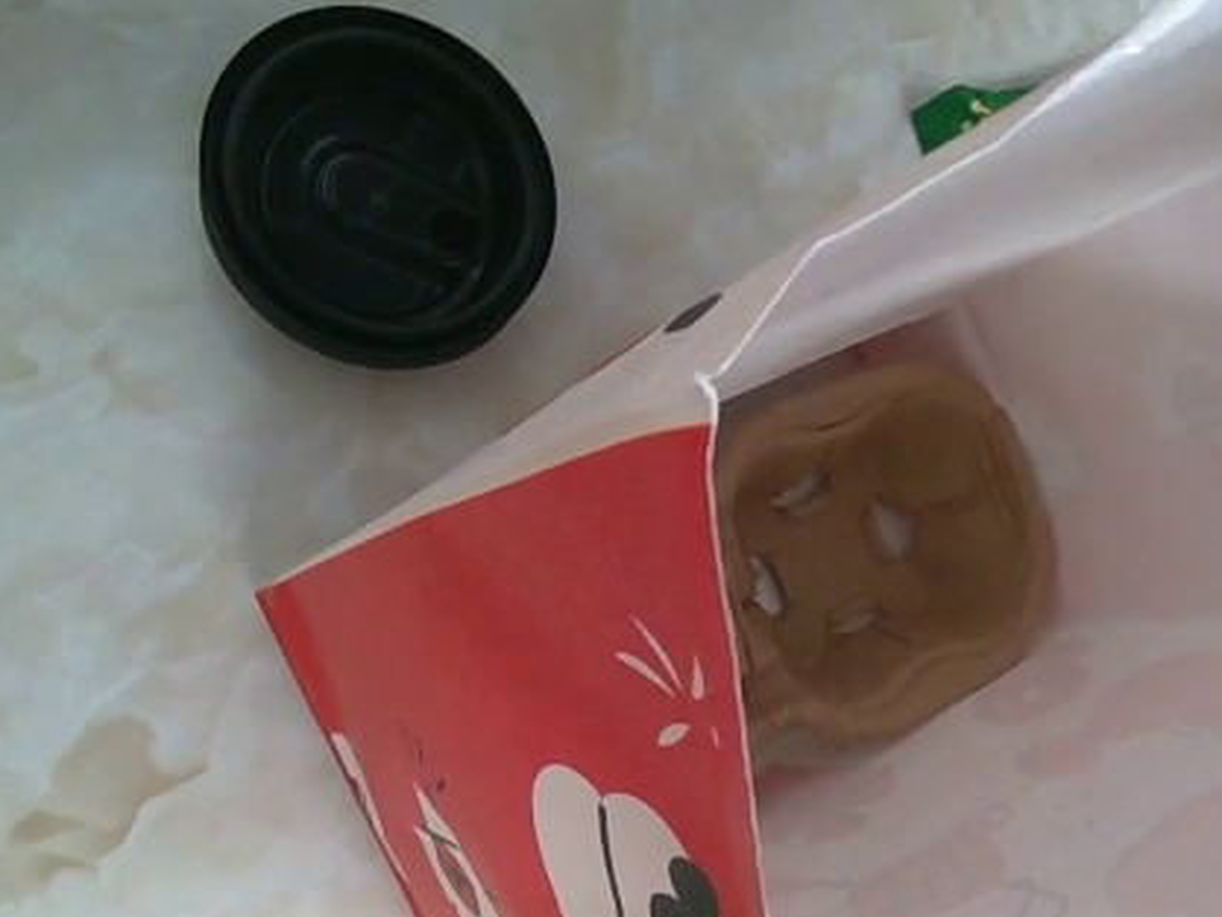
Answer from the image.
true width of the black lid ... 8.9 centimeters
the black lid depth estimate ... 31.1 centimeters
